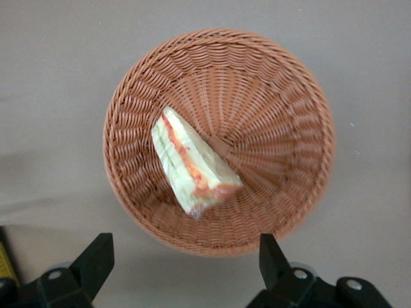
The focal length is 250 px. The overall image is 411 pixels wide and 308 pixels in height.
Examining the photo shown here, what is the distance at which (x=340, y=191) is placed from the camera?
14.99 inches

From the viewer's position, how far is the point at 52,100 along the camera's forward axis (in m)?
0.36

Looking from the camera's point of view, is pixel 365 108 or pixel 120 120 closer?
pixel 120 120

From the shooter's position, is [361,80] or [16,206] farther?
[16,206]

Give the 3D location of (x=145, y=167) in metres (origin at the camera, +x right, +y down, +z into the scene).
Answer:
(-0.092, 0.015, 0.368)

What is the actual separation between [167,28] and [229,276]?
0.40 m

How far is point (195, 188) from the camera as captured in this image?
257 millimetres

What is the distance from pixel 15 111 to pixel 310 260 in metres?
0.52

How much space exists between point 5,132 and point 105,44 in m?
0.21

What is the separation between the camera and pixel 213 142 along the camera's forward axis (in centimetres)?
35.3

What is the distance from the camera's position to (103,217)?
406 millimetres

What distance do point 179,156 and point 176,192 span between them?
40mm

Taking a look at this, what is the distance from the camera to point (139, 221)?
0.34 m

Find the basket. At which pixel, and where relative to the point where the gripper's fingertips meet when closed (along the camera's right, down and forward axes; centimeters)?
[289, 84], offset (11.5, -14.4, 14.8)

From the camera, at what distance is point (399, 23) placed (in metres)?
0.33

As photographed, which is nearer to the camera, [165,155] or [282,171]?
[165,155]

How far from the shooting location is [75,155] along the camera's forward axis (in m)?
0.38

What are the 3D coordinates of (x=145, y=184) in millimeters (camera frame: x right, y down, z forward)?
(-91, 41, 366)

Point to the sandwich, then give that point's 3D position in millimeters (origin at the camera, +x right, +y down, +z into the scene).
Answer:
(193, 164), at (-15, 7, 267)
